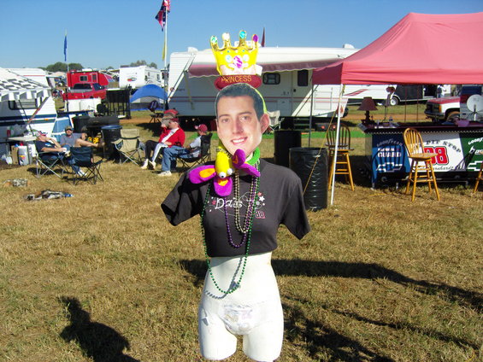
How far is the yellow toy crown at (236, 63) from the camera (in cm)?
172.0
